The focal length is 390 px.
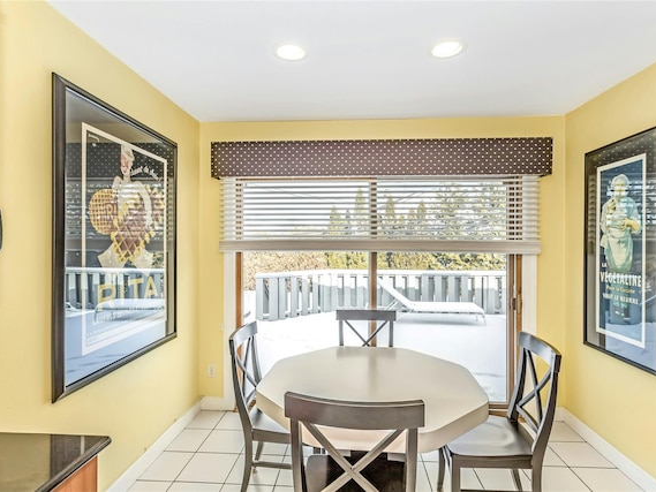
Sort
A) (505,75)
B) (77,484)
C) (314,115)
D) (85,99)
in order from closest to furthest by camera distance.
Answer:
1. (77,484)
2. (85,99)
3. (505,75)
4. (314,115)

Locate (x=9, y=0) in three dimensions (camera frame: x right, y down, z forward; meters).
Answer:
(-1.22, -0.94, 1.49)

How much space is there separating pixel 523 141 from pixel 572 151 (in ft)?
1.20

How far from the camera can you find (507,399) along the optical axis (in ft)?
10.5

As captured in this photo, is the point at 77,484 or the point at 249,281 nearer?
the point at 77,484

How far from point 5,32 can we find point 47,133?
1.23ft

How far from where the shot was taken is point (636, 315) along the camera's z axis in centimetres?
228

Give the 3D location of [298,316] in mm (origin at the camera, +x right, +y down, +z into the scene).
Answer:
(-263, 618, 3404)

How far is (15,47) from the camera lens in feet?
4.93

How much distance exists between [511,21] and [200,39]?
4.84 feet

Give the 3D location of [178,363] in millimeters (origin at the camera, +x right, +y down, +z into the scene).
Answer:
(-1120, 879, 2898)

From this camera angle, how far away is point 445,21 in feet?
5.78

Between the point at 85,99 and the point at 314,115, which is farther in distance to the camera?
the point at 314,115

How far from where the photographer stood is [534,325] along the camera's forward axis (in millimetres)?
3086

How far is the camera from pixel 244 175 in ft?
10.4

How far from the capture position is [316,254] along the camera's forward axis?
3293 mm

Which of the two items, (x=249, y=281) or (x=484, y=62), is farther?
(x=249, y=281)

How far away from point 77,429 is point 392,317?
1.96 m

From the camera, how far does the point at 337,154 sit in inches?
122

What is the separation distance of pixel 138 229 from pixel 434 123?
2309 mm

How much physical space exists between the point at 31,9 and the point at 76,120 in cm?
44

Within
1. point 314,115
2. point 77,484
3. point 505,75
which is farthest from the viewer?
point 314,115

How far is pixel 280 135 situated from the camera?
320 cm
